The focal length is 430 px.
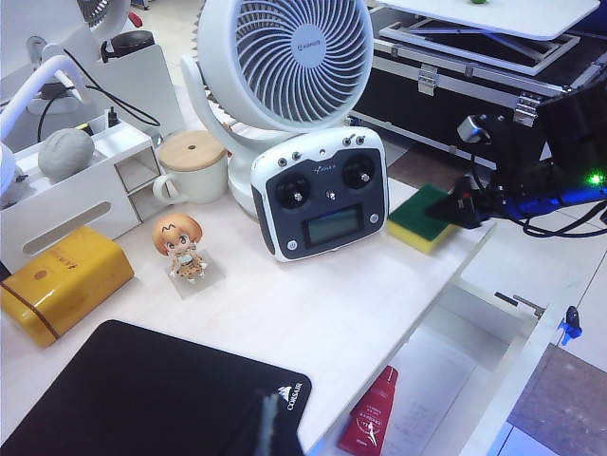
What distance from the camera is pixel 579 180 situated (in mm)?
415

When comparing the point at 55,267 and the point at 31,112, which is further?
the point at 31,112

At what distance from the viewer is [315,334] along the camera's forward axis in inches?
19.65

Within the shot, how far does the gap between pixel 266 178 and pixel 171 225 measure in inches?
5.00

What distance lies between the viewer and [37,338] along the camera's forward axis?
49.8 cm

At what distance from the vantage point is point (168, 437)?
1.389 ft

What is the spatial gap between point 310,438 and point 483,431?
177mm

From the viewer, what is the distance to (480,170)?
6.395 ft

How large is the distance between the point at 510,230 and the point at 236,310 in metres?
1.47

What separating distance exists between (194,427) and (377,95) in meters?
1.89

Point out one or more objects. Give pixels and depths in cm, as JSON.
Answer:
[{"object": "white drawer", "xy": [479, 366], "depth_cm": 61.8}, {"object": "remote controller", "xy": [322, 195], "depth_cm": 53.3}]

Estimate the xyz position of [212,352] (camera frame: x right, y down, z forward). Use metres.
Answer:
(-0.112, 0.140, 0.488)

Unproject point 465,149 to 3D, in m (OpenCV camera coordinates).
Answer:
(0.656, -0.340, 1.844)

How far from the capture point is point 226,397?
448 millimetres

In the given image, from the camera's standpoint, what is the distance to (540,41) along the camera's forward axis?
1665mm

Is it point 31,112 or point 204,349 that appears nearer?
point 204,349

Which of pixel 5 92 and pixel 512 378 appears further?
pixel 5 92

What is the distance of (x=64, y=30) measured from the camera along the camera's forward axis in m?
0.69
